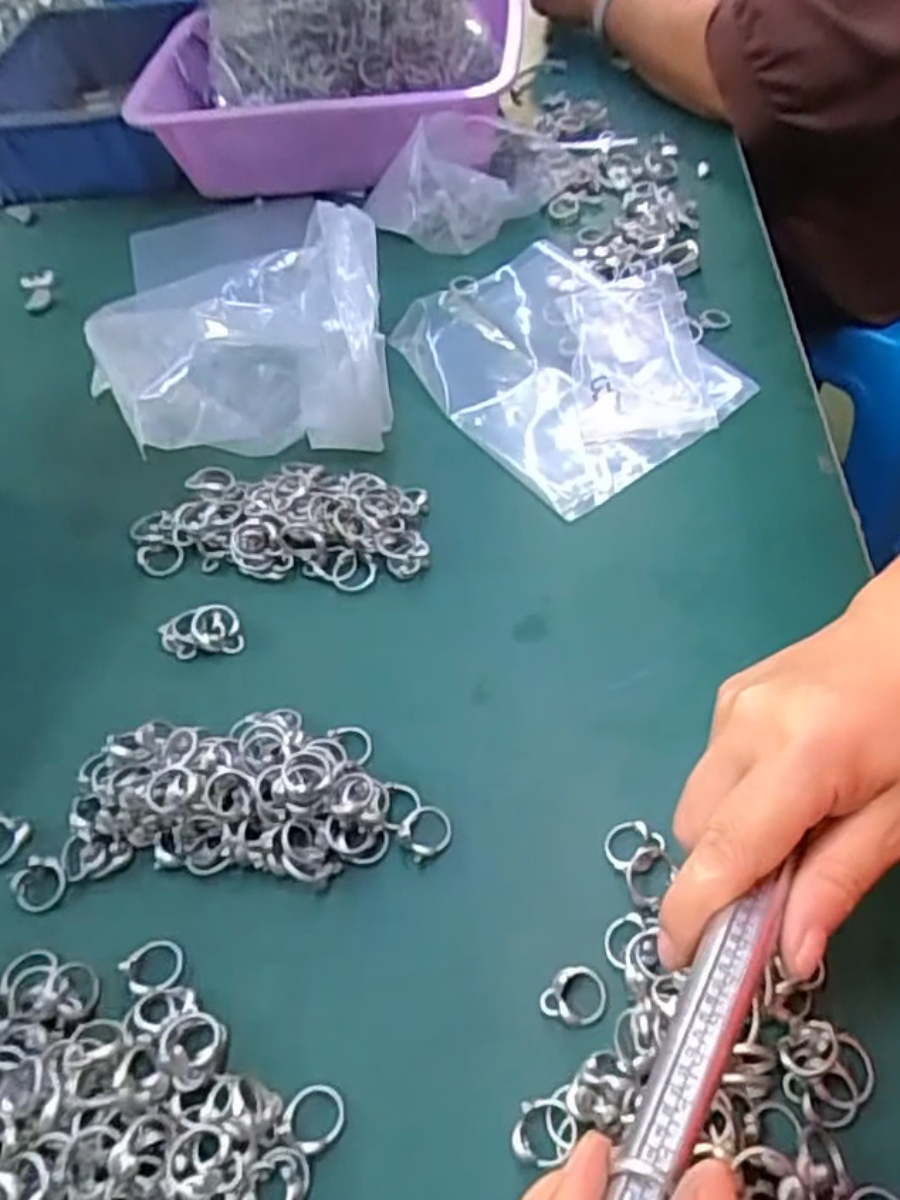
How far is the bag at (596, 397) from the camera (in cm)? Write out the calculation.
Opposite edges: (452, 282), (613, 498)
True span ≈ 17.3 cm
Span in the image = √((613 - 452)² + (498 - 282)²) = 269 px
Focal length ≈ 850 px
Distance from the camera = focal length × true span / span in the image = 850 × 17.3 / 269 = 54.7 cm
